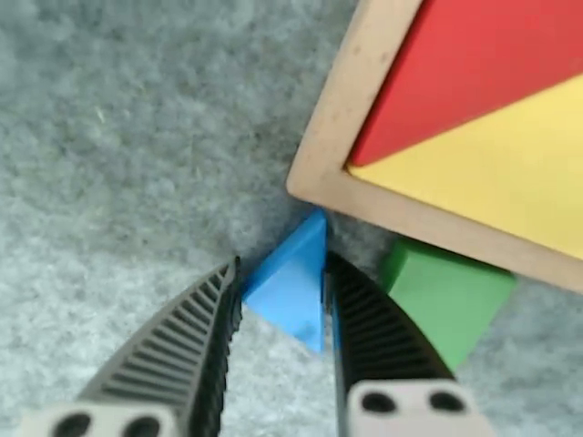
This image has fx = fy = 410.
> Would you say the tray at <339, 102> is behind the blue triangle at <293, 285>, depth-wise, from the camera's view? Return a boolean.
False
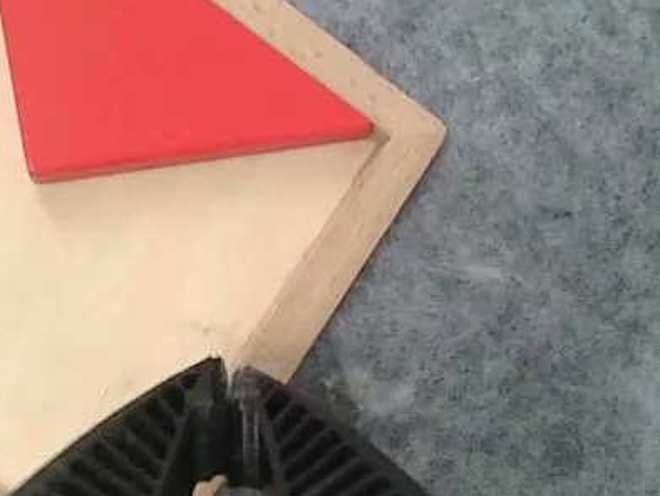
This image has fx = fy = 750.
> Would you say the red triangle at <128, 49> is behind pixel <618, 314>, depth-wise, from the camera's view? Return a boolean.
False
